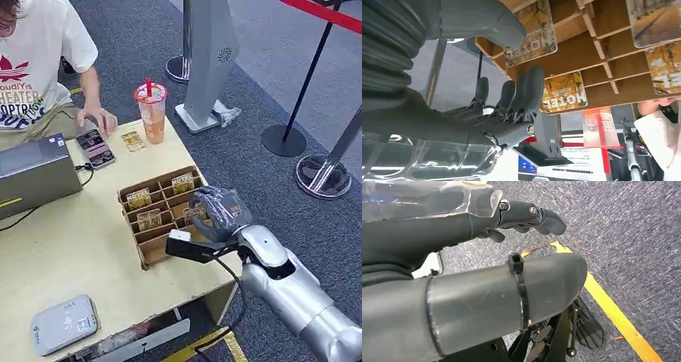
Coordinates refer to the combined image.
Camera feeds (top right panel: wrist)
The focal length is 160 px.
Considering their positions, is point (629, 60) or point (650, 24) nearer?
point (650, 24)

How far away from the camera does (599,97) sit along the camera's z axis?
0.20 meters

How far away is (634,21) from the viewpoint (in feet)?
0.39

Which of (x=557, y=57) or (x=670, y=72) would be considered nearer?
(x=670, y=72)

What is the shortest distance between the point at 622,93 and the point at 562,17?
11.0 cm

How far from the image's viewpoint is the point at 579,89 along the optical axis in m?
0.18

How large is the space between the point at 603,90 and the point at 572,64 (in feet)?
0.19

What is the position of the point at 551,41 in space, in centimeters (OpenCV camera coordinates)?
(2.4, -4.2, 13.7)

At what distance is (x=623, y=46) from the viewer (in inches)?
5.77

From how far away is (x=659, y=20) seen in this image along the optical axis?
11.1 centimetres

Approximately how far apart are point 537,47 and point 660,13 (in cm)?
8.9

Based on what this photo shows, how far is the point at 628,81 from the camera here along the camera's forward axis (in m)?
0.18

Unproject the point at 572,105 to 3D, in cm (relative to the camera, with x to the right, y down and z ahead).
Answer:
(5.8, 1.6, 18.8)

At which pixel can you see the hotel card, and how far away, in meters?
(563, 92), 0.194 meters

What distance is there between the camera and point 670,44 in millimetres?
139

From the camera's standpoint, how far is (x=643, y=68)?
152 mm

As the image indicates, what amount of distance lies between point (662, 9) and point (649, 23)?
0.01 m

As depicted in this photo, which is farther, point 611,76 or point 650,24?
point 611,76
